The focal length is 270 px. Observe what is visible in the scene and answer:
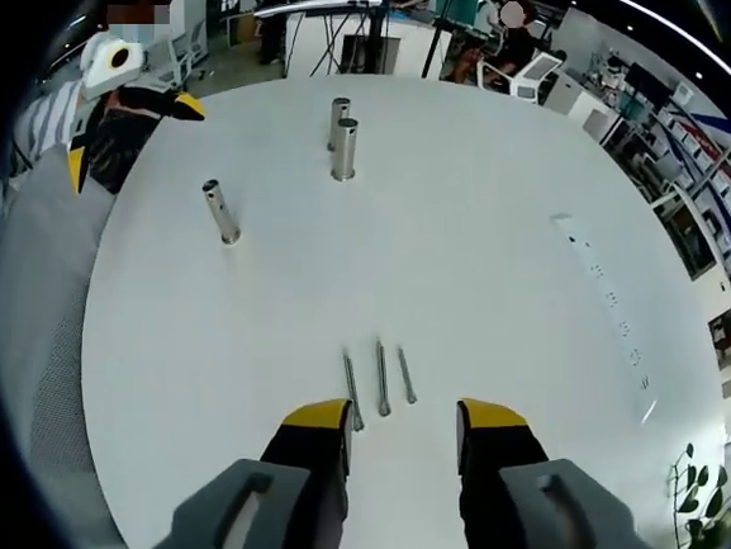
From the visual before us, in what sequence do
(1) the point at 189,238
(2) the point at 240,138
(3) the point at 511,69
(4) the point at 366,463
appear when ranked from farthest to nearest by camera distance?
(3) the point at 511,69 → (2) the point at 240,138 → (1) the point at 189,238 → (4) the point at 366,463

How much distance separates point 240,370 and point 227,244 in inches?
4.38

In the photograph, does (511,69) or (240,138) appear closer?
(240,138)

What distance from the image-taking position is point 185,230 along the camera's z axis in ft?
0.720

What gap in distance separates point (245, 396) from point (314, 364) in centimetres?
5.5

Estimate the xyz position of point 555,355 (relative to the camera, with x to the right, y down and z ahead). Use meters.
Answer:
(0.168, 0.072, 0.188)

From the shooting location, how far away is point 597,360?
0.612 feet

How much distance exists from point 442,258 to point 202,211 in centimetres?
24.0

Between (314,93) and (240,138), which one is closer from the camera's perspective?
(240,138)

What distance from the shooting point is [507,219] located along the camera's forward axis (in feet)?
0.870

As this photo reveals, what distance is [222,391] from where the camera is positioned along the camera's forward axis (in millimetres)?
155

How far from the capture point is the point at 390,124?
339 mm

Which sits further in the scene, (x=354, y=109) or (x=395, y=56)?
(x=395, y=56)

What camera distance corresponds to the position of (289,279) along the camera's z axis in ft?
0.669

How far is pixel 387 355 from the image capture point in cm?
18.1

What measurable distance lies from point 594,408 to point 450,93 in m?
0.594

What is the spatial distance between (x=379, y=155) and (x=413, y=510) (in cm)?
34.3

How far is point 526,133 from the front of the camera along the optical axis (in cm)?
41.2

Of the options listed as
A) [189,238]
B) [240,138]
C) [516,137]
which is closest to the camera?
[189,238]

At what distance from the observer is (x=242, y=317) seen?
0.605ft

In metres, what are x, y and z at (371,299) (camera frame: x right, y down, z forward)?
(0.005, 0.019, 0.202)

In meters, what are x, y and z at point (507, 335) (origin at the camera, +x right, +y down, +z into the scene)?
(0.116, 0.050, 0.195)

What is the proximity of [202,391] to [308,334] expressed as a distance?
0.304 feet
